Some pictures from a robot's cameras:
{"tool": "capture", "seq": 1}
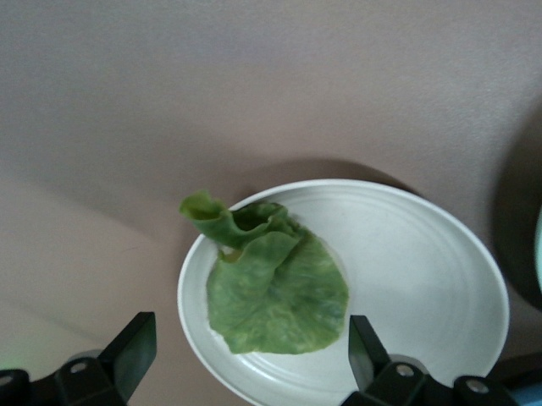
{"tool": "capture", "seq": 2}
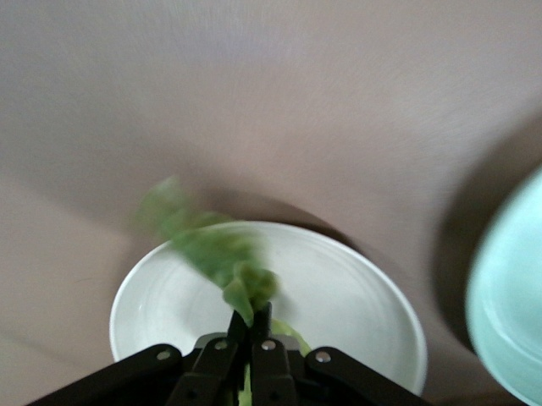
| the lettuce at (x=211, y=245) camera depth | 15.5 centimeters |
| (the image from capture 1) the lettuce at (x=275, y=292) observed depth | 21.4 centimeters |
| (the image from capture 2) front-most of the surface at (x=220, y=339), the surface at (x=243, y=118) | the surface at (x=220, y=339) |
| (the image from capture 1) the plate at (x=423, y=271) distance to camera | 19.9 centimeters |
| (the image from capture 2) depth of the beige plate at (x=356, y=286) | 20.6 centimeters |
